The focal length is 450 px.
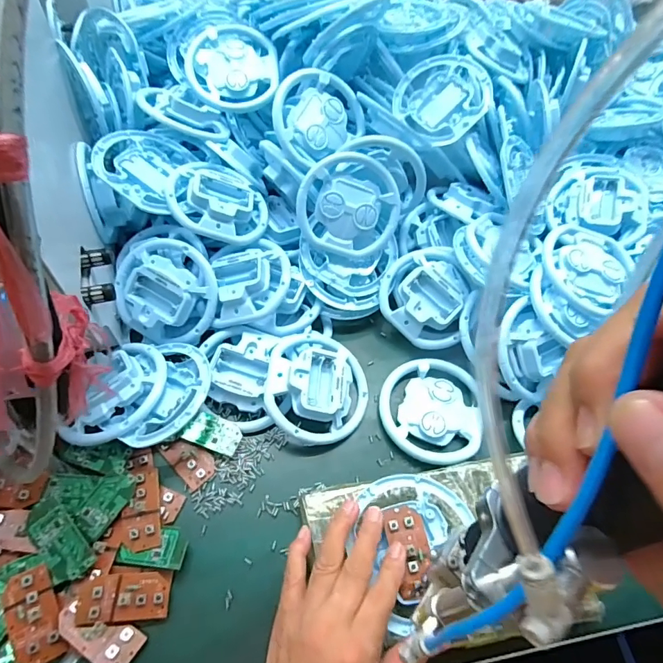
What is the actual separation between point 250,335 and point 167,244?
122mm

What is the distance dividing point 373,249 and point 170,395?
25.2 centimetres

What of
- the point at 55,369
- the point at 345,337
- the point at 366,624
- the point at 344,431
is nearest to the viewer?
the point at 55,369

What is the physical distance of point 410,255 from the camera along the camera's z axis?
0.476m

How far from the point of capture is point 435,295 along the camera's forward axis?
45.7 centimetres

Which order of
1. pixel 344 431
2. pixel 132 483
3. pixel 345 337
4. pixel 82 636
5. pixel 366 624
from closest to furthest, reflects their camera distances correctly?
pixel 366 624 → pixel 82 636 → pixel 132 483 → pixel 344 431 → pixel 345 337

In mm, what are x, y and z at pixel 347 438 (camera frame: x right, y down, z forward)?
(15, 100, 416)

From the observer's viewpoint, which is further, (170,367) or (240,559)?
(170,367)

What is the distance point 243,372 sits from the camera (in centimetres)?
41.7

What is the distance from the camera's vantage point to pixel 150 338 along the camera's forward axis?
44.3cm

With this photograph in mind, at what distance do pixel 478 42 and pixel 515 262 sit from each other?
0.924 feet

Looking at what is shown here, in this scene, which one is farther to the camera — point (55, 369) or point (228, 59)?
point (228, 59)

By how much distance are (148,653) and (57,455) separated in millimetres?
170

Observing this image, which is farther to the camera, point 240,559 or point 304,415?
point 304,415

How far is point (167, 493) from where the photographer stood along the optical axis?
0.374 metres

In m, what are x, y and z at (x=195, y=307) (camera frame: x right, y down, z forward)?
(-0.134, -0.024, 0.440)

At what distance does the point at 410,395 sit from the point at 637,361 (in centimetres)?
33.7

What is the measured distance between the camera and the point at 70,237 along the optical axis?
468 millimetres

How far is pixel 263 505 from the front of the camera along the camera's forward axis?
1.237ft

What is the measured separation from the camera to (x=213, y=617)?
0.331m

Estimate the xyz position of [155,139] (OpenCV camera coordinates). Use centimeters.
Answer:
(-18.7, -20.3, 47.2)

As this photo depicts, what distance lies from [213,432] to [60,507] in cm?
12.6

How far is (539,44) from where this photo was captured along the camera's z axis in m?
0.560
